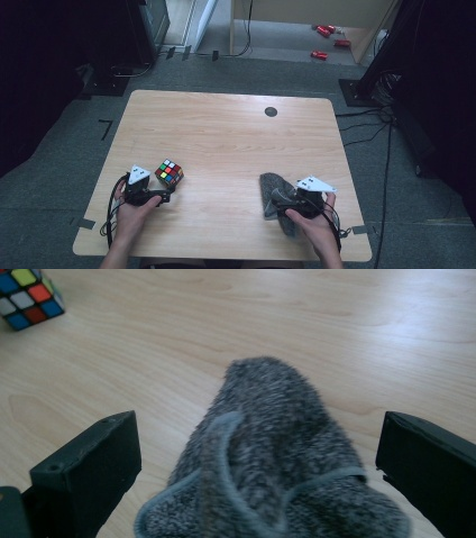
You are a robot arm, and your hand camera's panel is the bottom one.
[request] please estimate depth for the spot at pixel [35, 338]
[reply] 0.266 m or so.
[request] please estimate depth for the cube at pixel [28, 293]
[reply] 0.260 m or so.
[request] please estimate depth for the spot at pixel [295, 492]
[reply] 0.129 m or so.
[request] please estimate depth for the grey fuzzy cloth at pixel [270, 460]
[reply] 0.124 m or so.
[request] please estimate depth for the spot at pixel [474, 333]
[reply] 0.201 m or so.
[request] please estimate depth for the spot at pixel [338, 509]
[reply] 0.119 m or so.
